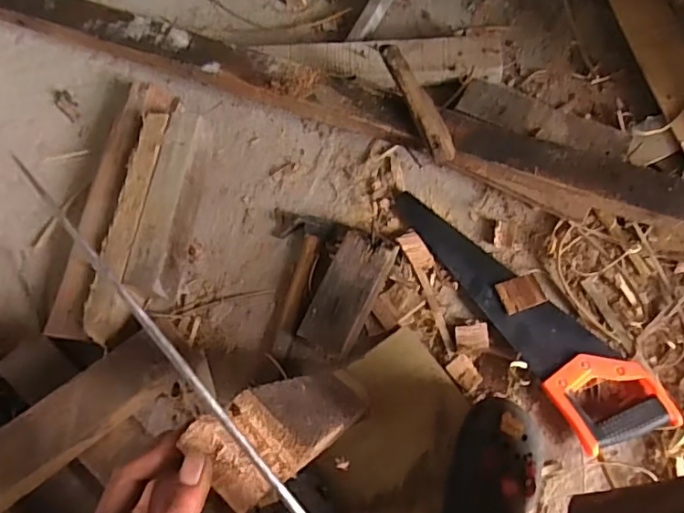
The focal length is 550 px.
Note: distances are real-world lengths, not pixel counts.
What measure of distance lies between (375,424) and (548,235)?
0.343 meters

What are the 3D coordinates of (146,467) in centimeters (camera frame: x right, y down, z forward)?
(-11.1, 12.1, 32.2)

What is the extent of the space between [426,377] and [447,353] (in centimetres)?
4.4

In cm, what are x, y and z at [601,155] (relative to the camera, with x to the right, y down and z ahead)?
(33.7, -13.1, 69.1)

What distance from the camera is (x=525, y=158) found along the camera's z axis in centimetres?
68.2

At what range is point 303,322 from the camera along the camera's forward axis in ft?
2.244

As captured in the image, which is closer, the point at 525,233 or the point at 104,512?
the point at 104,512

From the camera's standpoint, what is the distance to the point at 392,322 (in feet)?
2.299

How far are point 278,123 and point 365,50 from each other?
0.166 metres

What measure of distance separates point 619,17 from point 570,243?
0.371m

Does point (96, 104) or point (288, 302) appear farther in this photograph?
point (96, 104)

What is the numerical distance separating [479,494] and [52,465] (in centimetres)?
46.0

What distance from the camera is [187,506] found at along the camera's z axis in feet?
0.978

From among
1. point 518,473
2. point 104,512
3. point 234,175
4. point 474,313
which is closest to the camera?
point 104,512

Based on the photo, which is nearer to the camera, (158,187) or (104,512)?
(104,512)

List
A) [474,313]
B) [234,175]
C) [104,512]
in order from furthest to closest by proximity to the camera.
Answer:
1. [234,175]
2. [474,313]
3. [104,512]

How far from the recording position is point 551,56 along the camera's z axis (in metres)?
0.821

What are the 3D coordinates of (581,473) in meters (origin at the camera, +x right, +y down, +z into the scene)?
(0.290, 0.263, 0.646)

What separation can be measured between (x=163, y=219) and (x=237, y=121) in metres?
0.200

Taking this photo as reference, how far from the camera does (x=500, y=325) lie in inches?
27.15

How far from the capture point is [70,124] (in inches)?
33.01

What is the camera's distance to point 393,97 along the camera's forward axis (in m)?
0.728

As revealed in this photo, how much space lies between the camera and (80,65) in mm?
872
